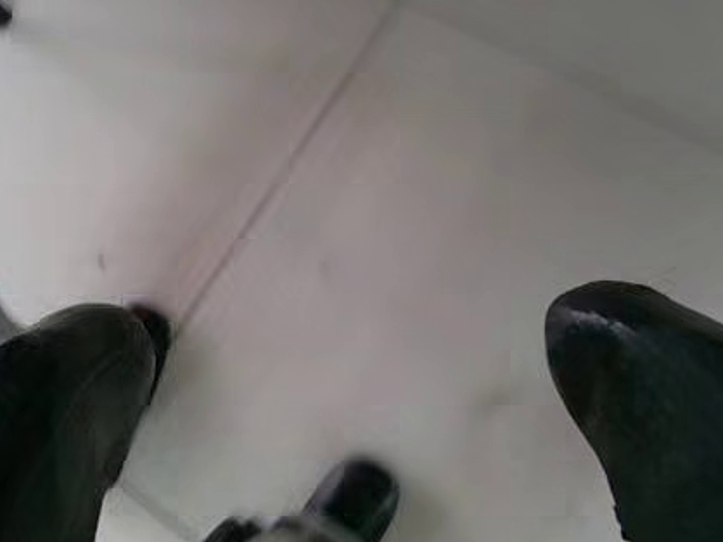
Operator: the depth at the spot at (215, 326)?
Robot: 67 centimeters
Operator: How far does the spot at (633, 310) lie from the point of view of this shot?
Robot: 9 centimeters
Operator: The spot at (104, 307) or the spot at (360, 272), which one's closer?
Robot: the spot at (104, 307)
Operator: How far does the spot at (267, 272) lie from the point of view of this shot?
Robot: 68 centimeters
